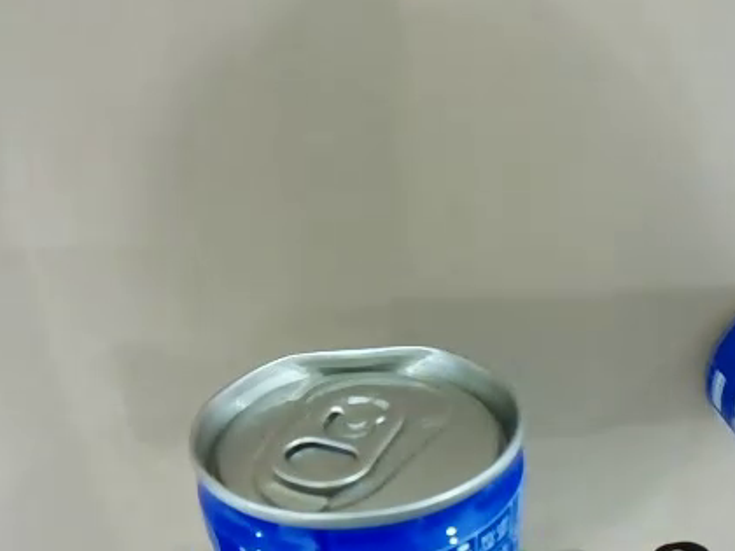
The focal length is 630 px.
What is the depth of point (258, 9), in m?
0.130
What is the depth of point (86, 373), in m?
0.172
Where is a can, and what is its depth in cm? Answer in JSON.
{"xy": [361, 471], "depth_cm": 8.4}
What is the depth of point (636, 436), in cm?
20.8
